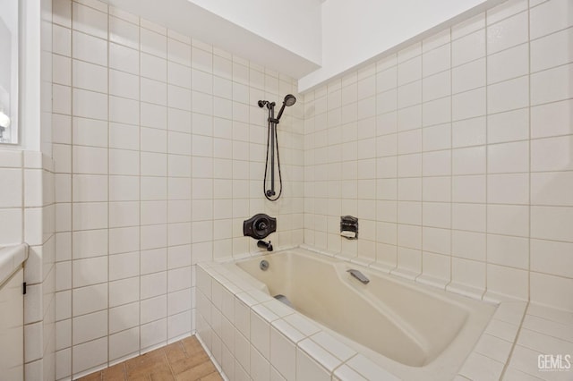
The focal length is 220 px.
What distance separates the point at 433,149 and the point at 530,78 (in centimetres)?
45

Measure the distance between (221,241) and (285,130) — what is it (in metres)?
1.05

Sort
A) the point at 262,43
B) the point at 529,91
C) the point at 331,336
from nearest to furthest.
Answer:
1. the point at 331,336
2. the point at 529,91
3. the point at 262,43

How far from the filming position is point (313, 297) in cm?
161

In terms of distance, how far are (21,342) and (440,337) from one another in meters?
1.67

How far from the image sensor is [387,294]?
1.26 meters

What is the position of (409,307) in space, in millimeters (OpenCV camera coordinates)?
(638, 605, 1157)

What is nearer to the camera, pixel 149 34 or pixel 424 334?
pixel 424 334

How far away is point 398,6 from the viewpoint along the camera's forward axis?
1330mm

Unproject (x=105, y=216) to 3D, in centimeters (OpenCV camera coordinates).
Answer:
(-97, 14, 120)

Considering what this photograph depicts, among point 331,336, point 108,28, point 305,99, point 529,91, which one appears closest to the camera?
point 331,336

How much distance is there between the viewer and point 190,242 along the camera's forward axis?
1.46m

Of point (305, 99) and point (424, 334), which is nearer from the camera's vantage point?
point (424, 334)

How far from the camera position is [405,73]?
4.47 ft

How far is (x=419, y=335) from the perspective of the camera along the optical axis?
107 centimetres

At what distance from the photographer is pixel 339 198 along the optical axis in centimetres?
174

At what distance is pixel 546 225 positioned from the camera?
0.94m

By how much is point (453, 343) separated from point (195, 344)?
133 cm

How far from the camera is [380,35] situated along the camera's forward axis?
143cm

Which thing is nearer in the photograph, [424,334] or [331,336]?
[331,336]

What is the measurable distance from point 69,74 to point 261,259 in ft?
5.06

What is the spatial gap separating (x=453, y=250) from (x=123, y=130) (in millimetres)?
1906

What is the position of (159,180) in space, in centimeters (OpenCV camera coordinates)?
(-77, -6, 135)
